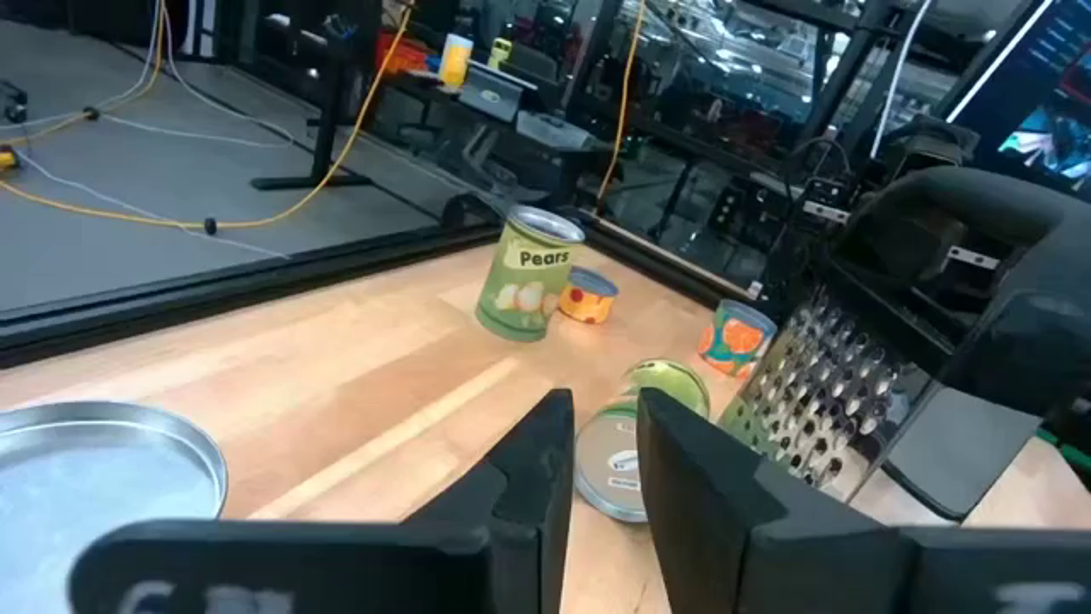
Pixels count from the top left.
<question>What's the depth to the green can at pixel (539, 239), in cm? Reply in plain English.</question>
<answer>The camera is separated from the green can at pixel (539, 239) by 43.2 cm.</answer>
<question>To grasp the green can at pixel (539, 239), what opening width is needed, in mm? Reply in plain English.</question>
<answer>The green can at pixel (539, 239) measures 60 mm across.</answer>
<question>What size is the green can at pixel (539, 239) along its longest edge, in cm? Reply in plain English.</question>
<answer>Lengthwise, the green can at pixel (539, 239) comes in at around 11.1 cm.</answer>
